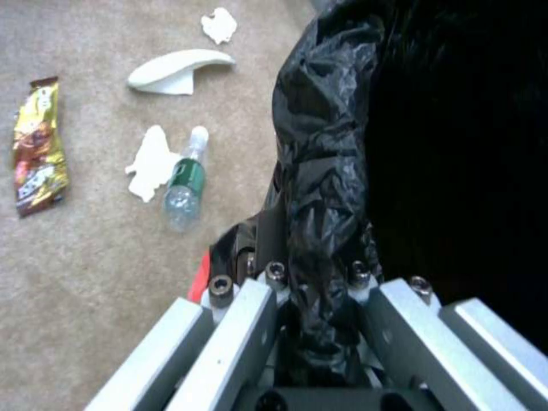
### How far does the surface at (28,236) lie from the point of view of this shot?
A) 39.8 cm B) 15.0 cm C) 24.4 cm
A)

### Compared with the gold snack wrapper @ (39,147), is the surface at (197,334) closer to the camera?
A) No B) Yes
B)

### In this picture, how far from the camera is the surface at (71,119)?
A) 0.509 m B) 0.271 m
A)

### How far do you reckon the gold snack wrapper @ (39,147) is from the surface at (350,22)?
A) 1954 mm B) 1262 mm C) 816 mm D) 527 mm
D)

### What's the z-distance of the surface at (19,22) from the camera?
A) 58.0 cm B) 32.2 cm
A)

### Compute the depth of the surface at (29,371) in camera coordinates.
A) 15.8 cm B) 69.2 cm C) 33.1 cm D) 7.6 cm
C)

